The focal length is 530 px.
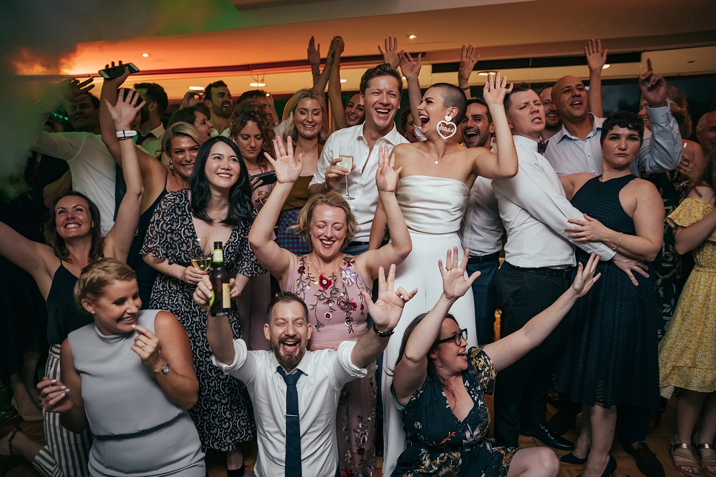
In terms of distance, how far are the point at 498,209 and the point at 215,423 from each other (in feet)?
6.15

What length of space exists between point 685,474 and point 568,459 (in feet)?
1.82

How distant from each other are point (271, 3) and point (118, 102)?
2362 mm

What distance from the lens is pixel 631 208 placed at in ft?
8.29

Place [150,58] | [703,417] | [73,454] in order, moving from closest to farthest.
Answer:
[73,454] < [703,417] < [150,58]

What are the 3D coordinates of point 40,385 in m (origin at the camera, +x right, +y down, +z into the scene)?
(-1.15, 0.53, 1.91)

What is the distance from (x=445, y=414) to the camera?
206 cm

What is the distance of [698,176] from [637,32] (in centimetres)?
281

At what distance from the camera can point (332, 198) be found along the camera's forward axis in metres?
2.44

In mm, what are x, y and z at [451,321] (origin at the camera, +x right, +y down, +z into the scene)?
(379, 334, 2135)

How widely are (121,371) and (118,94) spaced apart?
148cm

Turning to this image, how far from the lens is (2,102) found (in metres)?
2.47

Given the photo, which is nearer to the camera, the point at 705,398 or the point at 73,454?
the point at 73,454

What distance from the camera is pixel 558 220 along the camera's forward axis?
2564 mm

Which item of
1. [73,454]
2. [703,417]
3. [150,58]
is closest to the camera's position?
[73,454]

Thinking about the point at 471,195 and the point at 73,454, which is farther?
the point at 471,195

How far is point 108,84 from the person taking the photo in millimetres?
2770

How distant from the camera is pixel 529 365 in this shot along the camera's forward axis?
2.74 m

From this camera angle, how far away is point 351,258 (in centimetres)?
246

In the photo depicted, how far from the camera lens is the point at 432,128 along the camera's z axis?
8.30ft

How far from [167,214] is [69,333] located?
2.21 feet

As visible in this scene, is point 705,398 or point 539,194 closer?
point 539,194

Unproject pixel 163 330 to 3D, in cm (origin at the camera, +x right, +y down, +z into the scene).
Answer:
(-77, 37, 210)
